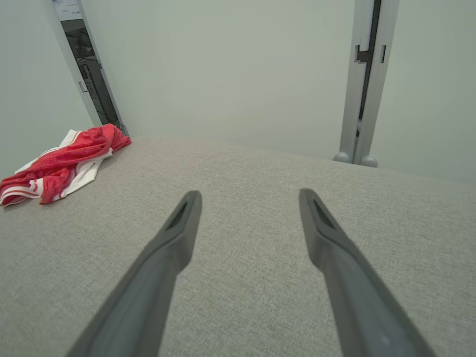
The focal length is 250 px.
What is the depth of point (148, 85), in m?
0.930
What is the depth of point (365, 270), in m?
0.070
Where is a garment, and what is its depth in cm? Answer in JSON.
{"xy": [64, 169], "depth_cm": 39.2}
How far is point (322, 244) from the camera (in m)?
0.083
